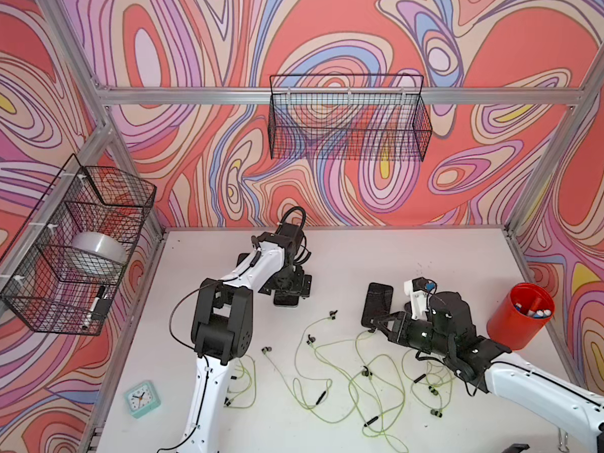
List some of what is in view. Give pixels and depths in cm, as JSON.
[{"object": "green earphone cable held plug", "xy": [438, 413], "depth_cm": 84.8}, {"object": "red plastic cup", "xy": [521, 315], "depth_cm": 84.6}, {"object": "white tape roll", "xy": [105, 255], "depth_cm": 73.9}, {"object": "mint alarm clock", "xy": [142, 399], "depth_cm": 85.6}]
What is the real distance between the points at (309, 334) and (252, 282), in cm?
35.9
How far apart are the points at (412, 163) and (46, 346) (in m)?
1.014
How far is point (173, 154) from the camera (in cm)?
105.4
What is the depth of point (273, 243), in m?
0.795
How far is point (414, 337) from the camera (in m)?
0.733
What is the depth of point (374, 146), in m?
1.040
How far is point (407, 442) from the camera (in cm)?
81.7
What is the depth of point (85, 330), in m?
0.700
